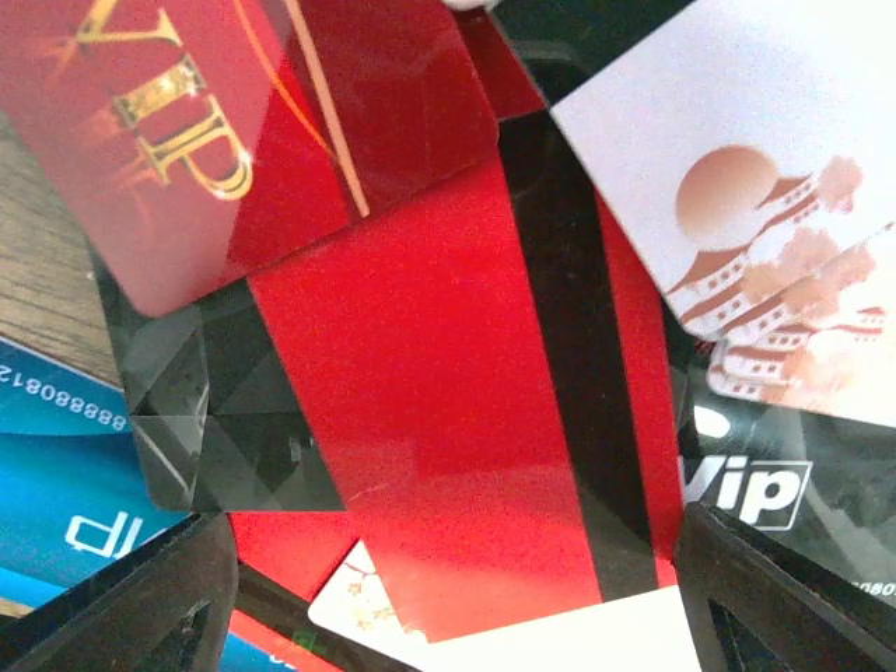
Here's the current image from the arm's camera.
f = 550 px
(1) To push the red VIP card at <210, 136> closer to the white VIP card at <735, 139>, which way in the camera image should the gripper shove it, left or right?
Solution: Right.
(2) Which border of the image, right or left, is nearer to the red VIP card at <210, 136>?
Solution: Left.
